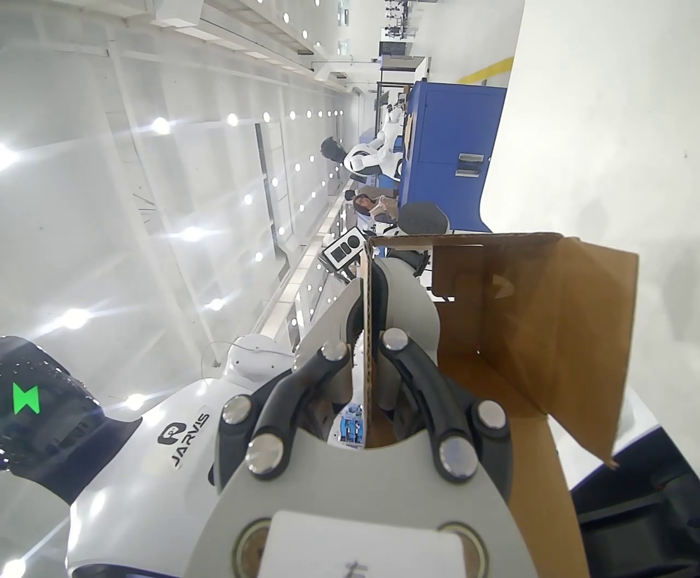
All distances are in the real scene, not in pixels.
Operator: Give me the direct distance from the point at (105, 183) to the point at (159, 220). No need to be exact. Spell it out.
Robot: Eighty centimetres.
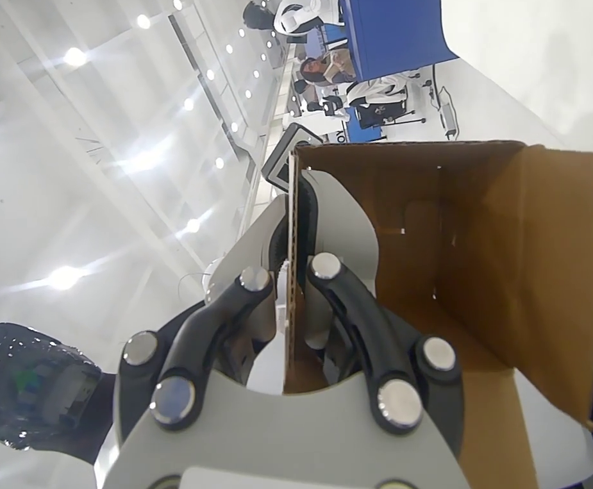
Operator: Give me the direct distance from the point at (356, 308) to the point at (150, 37). No need to be exact. Spell it out.
Robot: Six hundred sixteen centimetres.
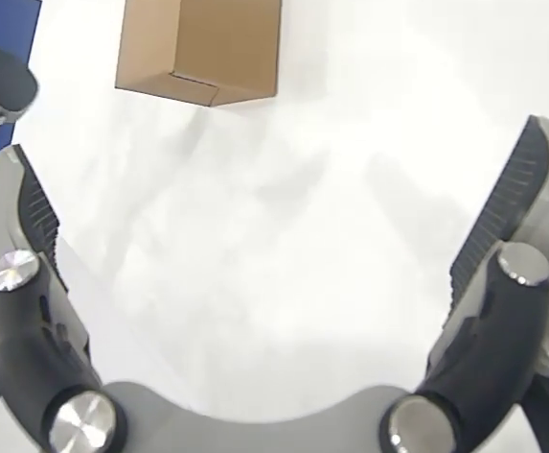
Operator: Give me the direct distance from the point at (17, 198) to the point at (535, 80). No need to be exact. Spell it out.
Robot: Twenty-one centimetres.
